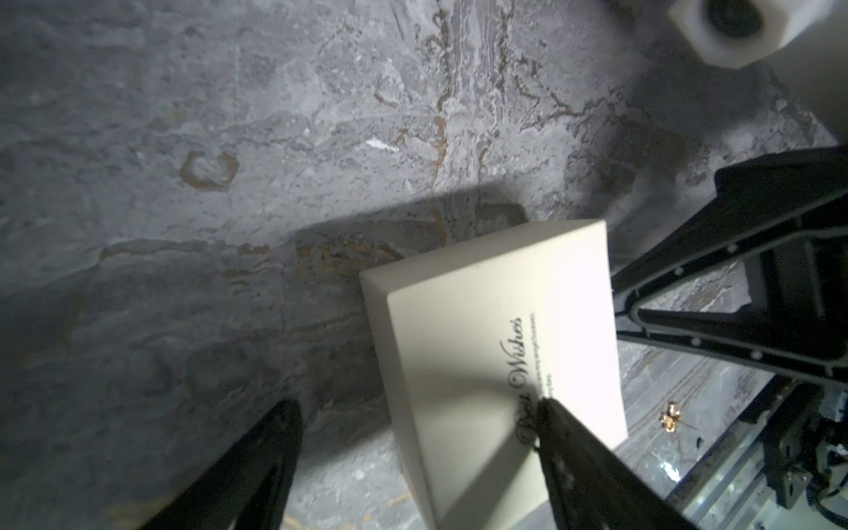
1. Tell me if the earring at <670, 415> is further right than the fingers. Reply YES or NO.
YES
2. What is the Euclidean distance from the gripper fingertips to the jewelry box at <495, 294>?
1.9 inches
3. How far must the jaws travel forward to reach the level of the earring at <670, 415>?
2.0 inches
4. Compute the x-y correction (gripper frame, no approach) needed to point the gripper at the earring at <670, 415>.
5.8 inches to the right / 2.7 inches down
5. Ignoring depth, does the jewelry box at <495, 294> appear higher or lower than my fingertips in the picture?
higher
